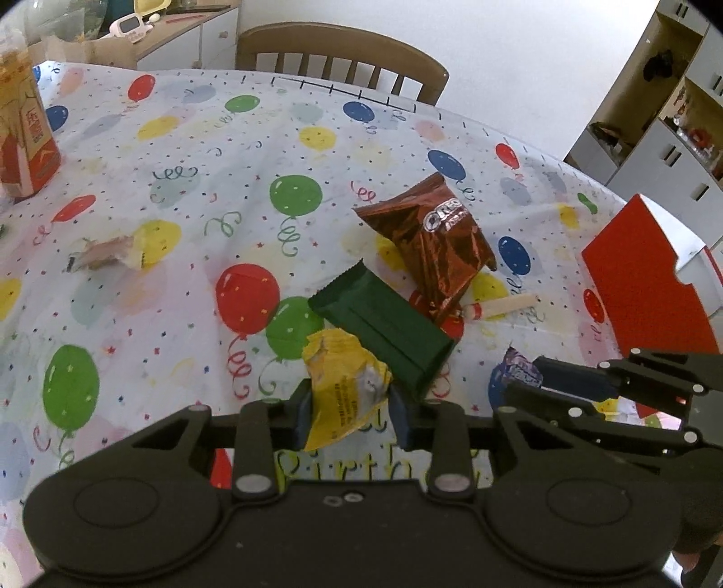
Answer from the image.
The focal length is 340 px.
Prompt: I need to know: is the spot at pixel (449, 83) nearer the camera than the spot at pixel (365, 96) is?
Response: no

Prompt: I need to know: is the spot at pixel (484, 118) nearer the camera than the spot at pixel (381, 119) is?
Response: no

Prompt: I need to know: is the spot at pixel (377, 23) nearer the camera than the spot at pixel (124, 178) is?
Response: no

Prompt: Estimate the distance from the camera to the spot at pixel (589, 348). Reply in plain English.
Response: Close to 0.242 m.

Prompt: Let me check the distance from the spot at pixel (124, 178) to the spot at pixel (484, 118). Reply in plain English.
Response: Around 1.129 m, point to point.

